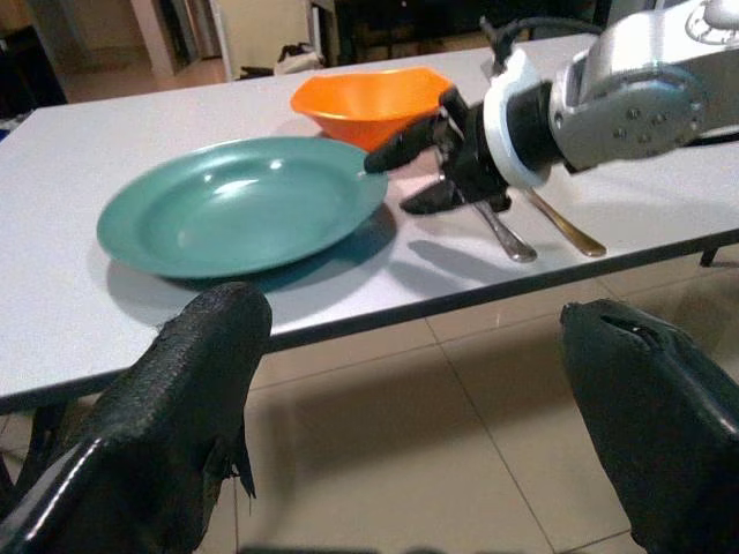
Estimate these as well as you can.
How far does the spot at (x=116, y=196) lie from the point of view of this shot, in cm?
Around 38.1 centimeters.
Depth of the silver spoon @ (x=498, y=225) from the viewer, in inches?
It's about 14.6 inches away.
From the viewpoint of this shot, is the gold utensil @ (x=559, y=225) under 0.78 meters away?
yep
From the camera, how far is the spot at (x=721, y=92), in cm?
19.5 centimeters or so.
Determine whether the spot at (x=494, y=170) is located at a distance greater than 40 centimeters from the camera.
nope
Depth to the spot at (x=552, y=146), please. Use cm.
Roughly 24.6 centimeters from the viewpoint.
